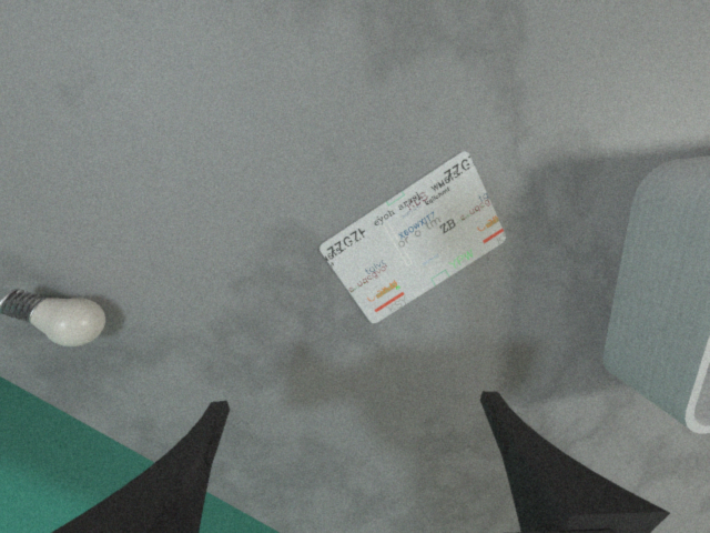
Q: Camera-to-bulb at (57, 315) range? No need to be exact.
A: 14 cm
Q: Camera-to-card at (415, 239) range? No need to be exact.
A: 17 cm
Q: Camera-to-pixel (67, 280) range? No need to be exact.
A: 15 cm
